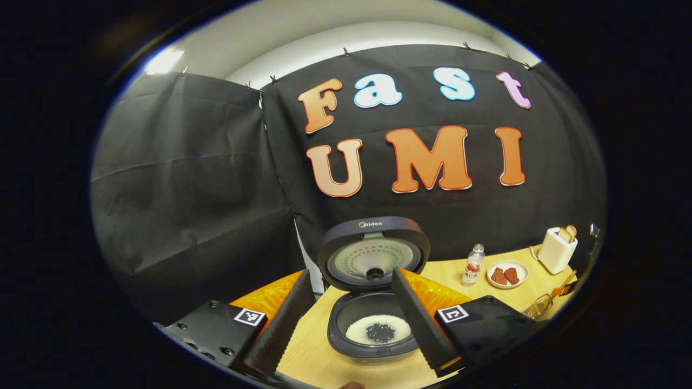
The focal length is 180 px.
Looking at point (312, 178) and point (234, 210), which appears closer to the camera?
point (234, 210)

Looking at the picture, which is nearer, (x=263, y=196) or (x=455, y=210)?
(x=455, y=210)

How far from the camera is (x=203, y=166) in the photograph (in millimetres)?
563

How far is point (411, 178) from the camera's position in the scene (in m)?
0.735

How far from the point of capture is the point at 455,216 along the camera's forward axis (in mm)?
679

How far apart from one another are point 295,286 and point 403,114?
2.683 feet

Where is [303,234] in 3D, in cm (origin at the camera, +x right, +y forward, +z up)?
(-31.0, 118.8, -31.2)

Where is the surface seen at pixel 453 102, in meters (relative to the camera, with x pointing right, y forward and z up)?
(0.479, 0.556, 0.475)

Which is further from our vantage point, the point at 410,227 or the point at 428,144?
the point at 428,144

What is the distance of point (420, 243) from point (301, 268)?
1.094m

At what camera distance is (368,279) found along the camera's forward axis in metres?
0.386

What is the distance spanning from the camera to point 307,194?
42.66 inches

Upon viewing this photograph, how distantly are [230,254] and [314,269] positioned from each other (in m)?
0.788

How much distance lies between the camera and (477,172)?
23.24 inches

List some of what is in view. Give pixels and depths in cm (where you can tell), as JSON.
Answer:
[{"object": "wooden table", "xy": [319, 362]}, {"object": "rice cooker", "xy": [373, 302], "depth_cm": 40.9}]

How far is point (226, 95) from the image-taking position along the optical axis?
66.9 centimetres

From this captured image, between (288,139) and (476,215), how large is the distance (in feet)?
3.774

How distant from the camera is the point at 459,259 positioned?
0.676 meters
